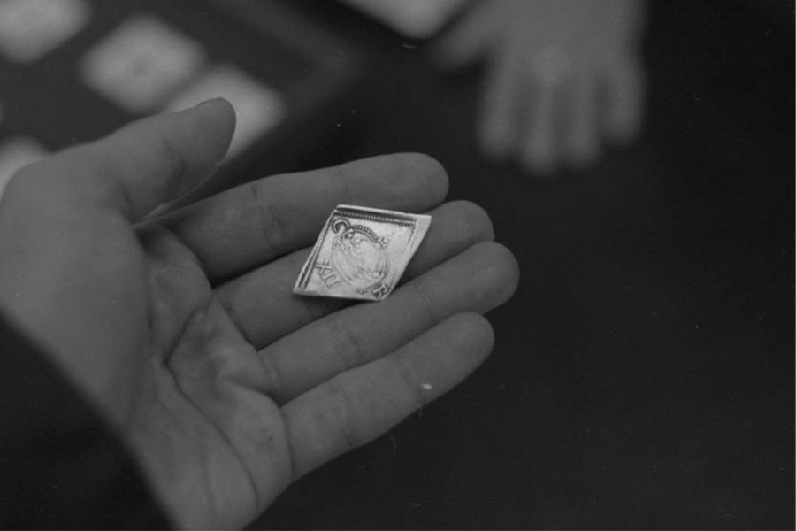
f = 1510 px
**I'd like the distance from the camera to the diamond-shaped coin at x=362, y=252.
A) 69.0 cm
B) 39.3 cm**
B

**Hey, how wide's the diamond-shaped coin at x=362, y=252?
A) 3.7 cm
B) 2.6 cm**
B

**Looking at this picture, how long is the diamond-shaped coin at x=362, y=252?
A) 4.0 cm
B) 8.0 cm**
A

